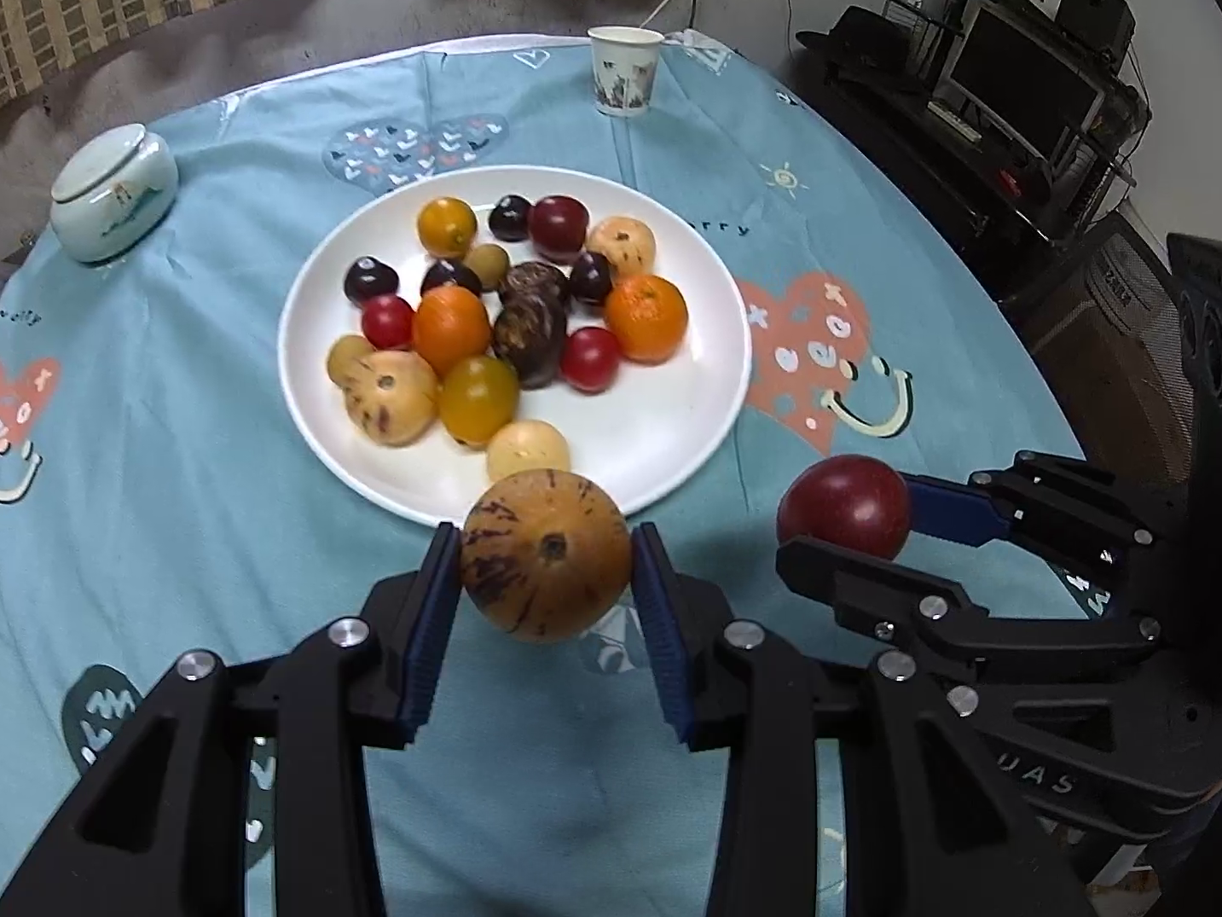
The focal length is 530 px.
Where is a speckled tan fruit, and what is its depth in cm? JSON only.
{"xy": [546, 538], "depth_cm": 11.0}
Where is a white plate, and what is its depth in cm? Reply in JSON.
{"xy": [640, 438], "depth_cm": 25.8}
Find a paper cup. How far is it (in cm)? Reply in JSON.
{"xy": [622, 53], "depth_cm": 39.4}
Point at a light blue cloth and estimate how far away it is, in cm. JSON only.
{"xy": [546, 827], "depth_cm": 16.3}
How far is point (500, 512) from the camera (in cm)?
11.3
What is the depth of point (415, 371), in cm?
23.9
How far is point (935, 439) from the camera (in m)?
0.27
